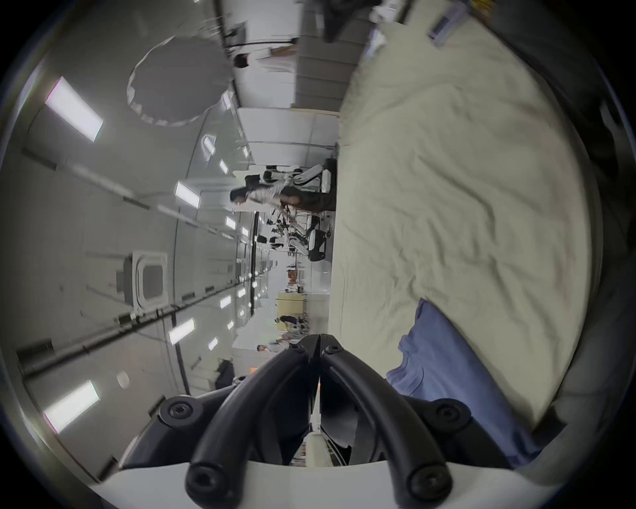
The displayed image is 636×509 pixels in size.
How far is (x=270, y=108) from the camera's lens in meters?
2.26

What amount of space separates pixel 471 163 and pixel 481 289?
0.585ft

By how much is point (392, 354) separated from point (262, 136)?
12.588 feet

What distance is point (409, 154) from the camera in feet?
1.17

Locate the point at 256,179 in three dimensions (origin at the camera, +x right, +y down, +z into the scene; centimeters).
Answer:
(-96.3, -117.9, 267.4)

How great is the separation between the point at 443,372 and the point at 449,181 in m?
0.31

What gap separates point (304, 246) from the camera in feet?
14.04

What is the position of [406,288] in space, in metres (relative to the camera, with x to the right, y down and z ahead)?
(0.188, 0.070, 0.368)

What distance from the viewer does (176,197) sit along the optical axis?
3.36 m

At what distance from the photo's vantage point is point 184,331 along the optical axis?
365.6cm

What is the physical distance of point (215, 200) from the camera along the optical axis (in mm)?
5973

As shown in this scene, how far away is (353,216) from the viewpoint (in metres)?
0.79

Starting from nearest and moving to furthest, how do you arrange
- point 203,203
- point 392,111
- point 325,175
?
point 392,111, point 325,175, point 203,203

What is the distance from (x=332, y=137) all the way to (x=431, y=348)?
3.65 m

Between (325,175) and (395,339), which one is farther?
(325,175)

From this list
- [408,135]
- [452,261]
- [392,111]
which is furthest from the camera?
[392,111]

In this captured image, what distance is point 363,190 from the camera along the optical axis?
67.3 centimetres

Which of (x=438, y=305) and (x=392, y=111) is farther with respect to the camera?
(x=392, y=111)

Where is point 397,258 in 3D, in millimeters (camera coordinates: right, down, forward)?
(186, 7, 415)

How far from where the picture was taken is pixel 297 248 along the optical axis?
4198 mm

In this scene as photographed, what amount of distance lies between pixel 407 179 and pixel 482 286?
0.29 meters

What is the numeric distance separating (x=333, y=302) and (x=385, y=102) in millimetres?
1007

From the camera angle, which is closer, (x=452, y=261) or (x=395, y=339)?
(x=452, y=261)
